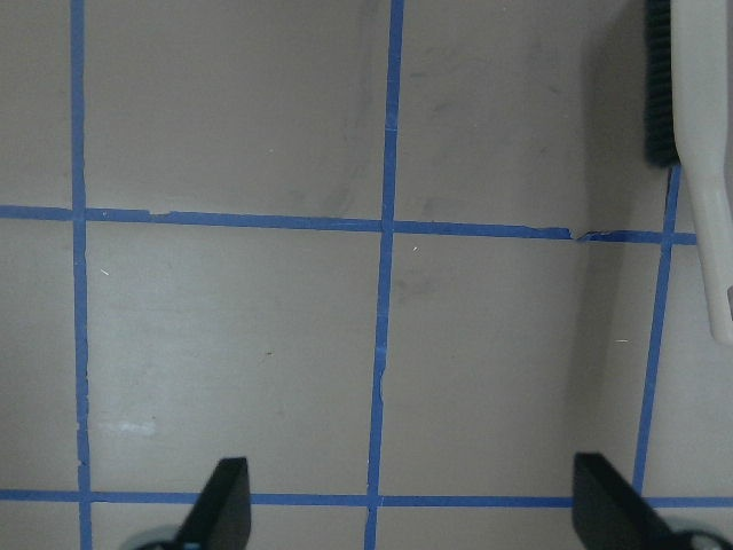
> Please tell me the depth of the point at (65, 430) as seen from the camera.
approximately 44.1 cm
> i need the depth for the point at (245, 40)
approximately 40.8 cm
> Length of the straight line joining the point at (20, 274) and the point at (99, 36)?
approximately 19.7 cm
> Which is nearer in depth, the point at (99, 36) or the point at (651, 374)?
the point at (99, 36)
> Depth of the point at (490, 132) from the viewer?
approximately 42.9 cm
> For this image, determine the depth of the point at (604, 157).
approximately 43.7 cm
> The point at (65, 430) is how far from the point at (245, 40)?
approximately 35.0 cm
> Tell me the distance from the camera to the point at (20, 274).
approximately 42.1 cm
